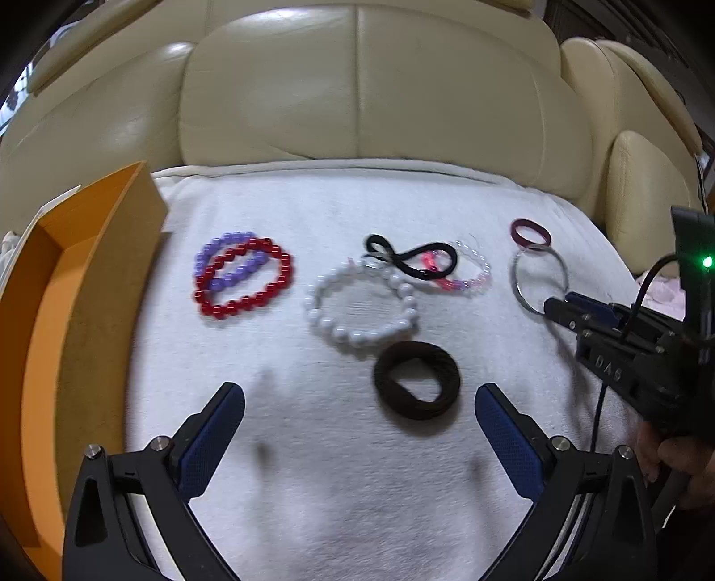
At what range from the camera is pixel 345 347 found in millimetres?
156

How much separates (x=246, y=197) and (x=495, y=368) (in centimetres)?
25.7

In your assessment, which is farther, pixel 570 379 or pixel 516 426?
pixel 570 379

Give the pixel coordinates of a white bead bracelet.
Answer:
(322, 313)

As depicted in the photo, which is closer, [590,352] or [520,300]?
[590,352]

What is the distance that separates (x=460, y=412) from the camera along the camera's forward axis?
14.0cm

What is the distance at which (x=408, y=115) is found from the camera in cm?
25.0

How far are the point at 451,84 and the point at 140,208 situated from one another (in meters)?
0.35

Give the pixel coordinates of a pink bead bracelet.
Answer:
[484,276]

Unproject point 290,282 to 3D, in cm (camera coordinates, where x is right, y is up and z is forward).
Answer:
(-4.4, 1.6, 17.8)

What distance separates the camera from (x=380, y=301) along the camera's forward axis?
0.17 meters

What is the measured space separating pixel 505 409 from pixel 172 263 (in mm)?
238

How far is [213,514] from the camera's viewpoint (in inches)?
3.91

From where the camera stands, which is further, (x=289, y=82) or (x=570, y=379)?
(x=289, y=82)

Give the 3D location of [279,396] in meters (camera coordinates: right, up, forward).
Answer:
(-0.041, -0.048, 0.137)

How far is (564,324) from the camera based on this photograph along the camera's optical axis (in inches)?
6.07

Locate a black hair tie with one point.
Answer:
(402, 262)

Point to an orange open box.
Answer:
(45, 313)

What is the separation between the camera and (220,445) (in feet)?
0.27

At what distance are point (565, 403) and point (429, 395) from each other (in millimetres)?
110

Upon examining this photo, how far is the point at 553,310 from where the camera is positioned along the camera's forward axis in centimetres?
16.5

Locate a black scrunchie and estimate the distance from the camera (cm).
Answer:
(447, 380), 14.4 cm
